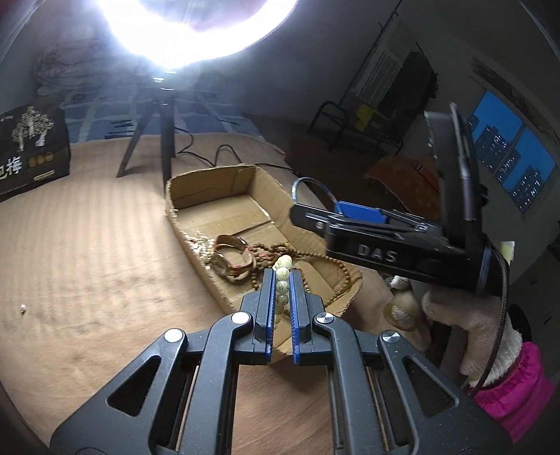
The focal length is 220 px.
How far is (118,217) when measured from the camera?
250 millimetres

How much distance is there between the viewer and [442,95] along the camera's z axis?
172.7 cm

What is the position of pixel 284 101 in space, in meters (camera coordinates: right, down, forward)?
(0.030, -1.035, 1.674)

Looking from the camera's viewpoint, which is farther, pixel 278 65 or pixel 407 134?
pixel 407 134

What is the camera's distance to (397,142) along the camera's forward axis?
2192mm

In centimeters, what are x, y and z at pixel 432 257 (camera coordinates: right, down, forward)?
(7.8, 1.9, 9.0)

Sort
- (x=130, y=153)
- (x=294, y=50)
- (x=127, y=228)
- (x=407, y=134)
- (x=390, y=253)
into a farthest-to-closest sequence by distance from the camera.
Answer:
(x=407, y=134) → (x=294, y=50) → (x=130, y=153) → (x=127, y=228) → (x=390, y=253)

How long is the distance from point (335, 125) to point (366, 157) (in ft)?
1.553

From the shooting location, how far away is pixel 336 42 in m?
1.310

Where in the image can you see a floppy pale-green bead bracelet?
[282,277]

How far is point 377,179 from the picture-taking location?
153.7 cm

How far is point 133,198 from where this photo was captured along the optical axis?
28.4cm

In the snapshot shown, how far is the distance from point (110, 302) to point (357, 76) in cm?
196.2

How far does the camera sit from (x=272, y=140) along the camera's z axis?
1454 mm

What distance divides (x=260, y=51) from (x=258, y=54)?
3.0 centimetres

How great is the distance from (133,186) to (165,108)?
0.464ft

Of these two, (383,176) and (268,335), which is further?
(383,176)

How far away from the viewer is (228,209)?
1.130 feet
